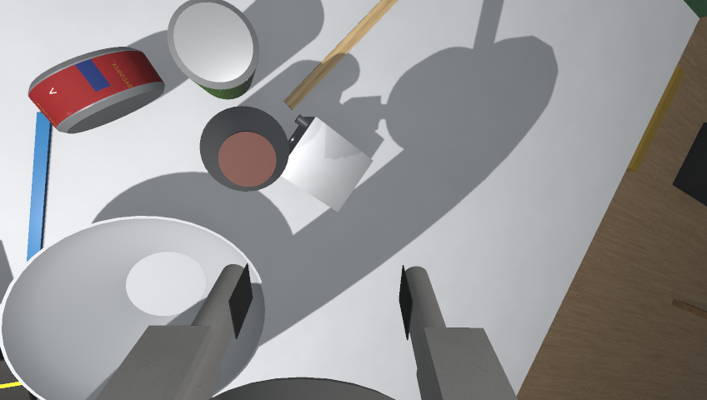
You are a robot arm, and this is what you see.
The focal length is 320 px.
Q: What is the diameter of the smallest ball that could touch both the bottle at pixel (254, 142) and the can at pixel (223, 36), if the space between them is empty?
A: Around 0.4 in.
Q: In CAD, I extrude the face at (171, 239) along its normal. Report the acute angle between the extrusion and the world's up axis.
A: Around 46°.
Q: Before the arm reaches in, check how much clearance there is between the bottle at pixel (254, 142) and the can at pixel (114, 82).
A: Around 1.9 in.
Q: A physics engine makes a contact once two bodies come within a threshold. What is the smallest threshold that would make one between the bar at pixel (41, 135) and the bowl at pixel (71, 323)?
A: Around 1.9 in.
